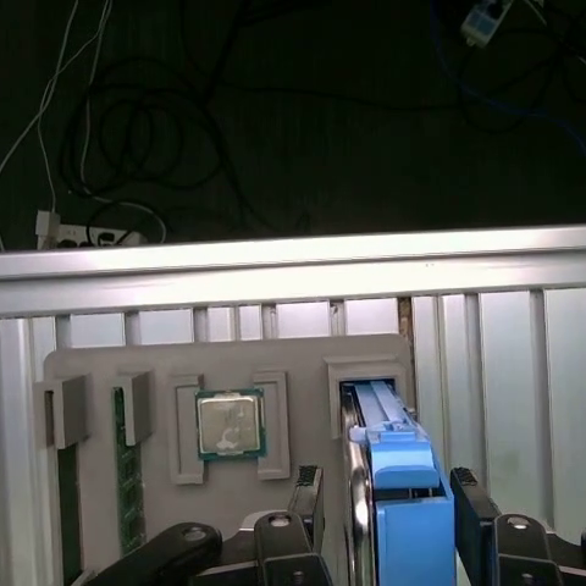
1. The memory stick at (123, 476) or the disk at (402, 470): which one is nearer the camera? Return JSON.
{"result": "disk"}
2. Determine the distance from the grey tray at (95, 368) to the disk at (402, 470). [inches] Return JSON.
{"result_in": 8.3}
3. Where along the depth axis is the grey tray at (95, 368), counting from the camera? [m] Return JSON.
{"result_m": 0.270}
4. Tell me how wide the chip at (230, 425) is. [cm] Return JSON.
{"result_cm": 3.7}
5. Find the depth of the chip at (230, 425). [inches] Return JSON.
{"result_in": 10.3}
